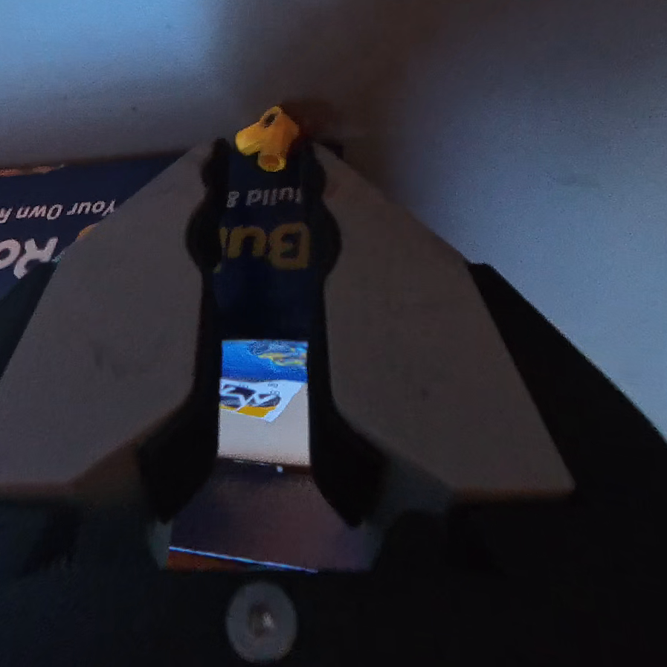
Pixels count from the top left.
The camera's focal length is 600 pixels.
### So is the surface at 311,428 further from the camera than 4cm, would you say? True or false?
True

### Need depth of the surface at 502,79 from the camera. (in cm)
Approx. 13.3cm

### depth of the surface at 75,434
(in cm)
Approx. 7.0cm

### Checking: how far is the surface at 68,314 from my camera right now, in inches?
Approx. 3.2in

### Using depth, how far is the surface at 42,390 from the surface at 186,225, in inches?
Approx. 1.5in

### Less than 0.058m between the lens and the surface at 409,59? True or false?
False

